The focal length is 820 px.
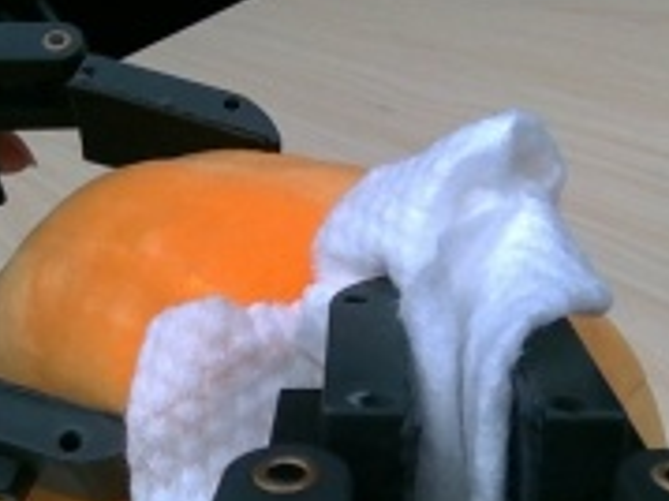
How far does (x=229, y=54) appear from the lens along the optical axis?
53.3 cm

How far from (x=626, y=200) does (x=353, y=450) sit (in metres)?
0.276

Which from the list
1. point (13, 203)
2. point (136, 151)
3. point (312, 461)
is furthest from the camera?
point (13, 203)

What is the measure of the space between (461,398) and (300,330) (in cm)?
2.6

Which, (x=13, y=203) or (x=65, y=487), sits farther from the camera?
(x=13, y=203)

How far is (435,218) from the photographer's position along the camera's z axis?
0.311 ft

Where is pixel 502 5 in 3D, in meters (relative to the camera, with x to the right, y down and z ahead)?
(0.104, -0.151, 0.506)

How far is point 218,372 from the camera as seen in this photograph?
0.097m

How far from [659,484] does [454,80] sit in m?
0.390

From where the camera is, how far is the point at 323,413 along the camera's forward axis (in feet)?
0.242

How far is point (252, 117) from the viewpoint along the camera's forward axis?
15.5 centimetres

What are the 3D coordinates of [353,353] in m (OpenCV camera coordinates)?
(0.002, 0.011, 0.083)

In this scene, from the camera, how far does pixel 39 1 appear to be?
171 mm

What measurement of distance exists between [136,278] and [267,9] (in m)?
0.502

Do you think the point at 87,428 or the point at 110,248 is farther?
the point at 110,248

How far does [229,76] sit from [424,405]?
0.441 metres

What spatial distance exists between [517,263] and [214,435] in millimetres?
41

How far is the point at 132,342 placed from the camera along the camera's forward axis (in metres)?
0.112

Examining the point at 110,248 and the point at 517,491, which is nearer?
the point at 517,491

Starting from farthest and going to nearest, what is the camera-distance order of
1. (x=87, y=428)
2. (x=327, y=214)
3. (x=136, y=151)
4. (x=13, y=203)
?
(x=13, y=203) → (x=136, y=151) → (x=327, y=214) → (x=87, y=428)

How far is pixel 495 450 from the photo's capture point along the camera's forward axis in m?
0.080

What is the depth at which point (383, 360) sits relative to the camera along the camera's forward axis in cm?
8.1

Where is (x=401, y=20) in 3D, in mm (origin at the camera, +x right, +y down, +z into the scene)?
(43, -146, 521)
